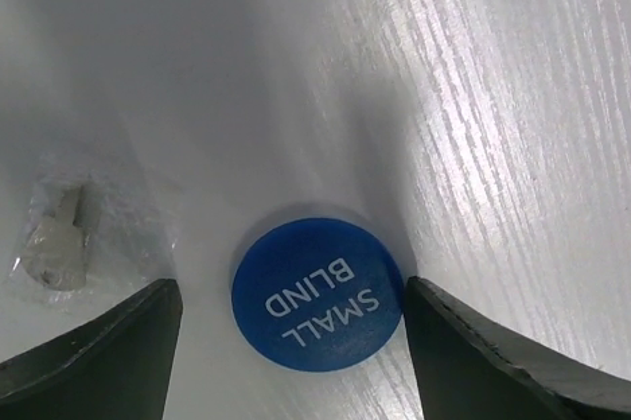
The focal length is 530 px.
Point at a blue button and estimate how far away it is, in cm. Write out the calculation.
Location: (319, 286)
Edge pixels: (232, 294), (402, 294)
Span in pixels = 402 - 232 = 170 px
Real span ~ 4.8 cm
Distance = focal length * real span / span in pixels = 530 * 4.8 / 170 = 15.0 cm
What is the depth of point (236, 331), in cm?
15.6
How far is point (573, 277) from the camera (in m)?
0.147
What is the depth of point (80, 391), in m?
0.083
